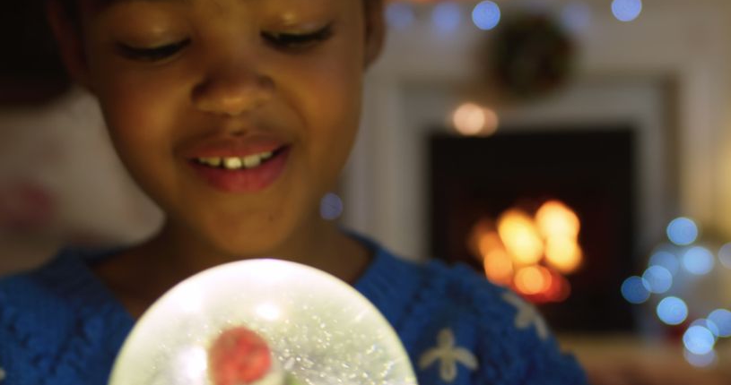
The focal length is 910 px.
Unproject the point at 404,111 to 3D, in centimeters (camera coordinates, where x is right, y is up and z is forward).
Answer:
(14, 30, 333)

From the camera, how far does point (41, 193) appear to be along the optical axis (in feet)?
6.62

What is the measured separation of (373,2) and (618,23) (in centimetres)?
267

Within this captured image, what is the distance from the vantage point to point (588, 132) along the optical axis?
3266 millimetres

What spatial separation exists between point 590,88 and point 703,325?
90 cm

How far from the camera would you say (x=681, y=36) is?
3.15 metres

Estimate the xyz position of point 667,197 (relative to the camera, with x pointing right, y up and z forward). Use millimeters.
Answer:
(1065, -18, 3224)

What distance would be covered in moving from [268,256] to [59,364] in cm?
16

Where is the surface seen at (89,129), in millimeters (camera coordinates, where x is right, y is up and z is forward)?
(-654, 150, 2129)

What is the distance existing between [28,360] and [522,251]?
275 cm

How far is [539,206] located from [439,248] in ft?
1.29

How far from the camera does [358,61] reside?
598mm

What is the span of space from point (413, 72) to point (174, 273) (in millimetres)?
2646

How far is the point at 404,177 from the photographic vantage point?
3321mm

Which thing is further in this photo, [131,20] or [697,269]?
[697,269]

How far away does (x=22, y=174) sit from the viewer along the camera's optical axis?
2031mm

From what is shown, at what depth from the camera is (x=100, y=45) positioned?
572mm

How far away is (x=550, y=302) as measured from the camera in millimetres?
3225

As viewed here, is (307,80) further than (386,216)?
No

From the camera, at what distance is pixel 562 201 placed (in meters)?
3.29
